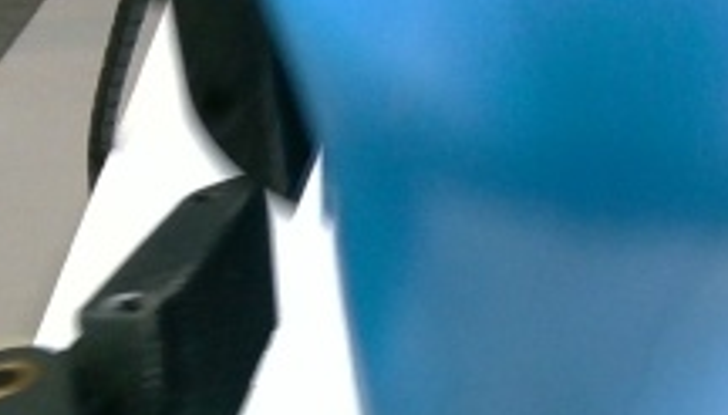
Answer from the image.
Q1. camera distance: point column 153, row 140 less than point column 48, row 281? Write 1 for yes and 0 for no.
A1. 1

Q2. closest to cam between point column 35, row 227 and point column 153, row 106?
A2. Point column 153, row 106

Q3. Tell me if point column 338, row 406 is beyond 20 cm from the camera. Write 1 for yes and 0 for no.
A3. 1

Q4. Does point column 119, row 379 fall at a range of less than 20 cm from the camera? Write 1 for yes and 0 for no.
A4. 1

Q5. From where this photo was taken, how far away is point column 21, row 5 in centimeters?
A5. 163.7 cm

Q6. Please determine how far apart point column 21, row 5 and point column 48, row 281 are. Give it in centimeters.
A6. 80.7 cm

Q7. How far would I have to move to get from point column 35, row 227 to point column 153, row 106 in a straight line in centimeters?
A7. 91.3 cm

